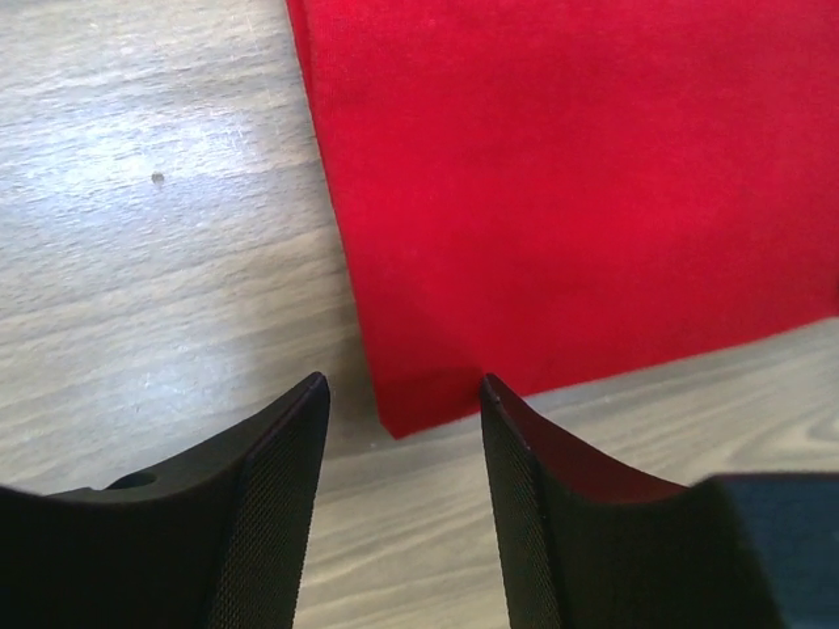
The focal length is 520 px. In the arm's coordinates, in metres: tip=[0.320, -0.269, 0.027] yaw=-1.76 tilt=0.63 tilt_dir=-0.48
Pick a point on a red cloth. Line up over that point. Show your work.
Red cloth: pixel (584, 189)
Spot straight below the gripper: (399, 381)
Gap right in the image ≈ 0.054 m
Gap up in the image ≈ 0.054 m
Image right, in the arm's axes = (cos(yaw), sin(yaw)) = (cos(-1.76), sin(-1.76)) = (-0.188, -0.982)
Image up, in the arm's axes = (-sin(yaw), cos(yaw)) = (0.982, -0.188)
Move = gap right × image right + gap up × image up = 0.054 × (-0.188, -0.982) + 0.054 × (0.982, -0.188) = (0.043, -0.063) m
Goal = tip + move = (0.320, -0.269) + (0.043, -0.063) = (0.363, -0.332) m
Distance to move = √(0.043² + (-0.063)²) = 0.076 m
Lined up before the move (within 0.02 m)? 0.076 ≥ 0.02, so no
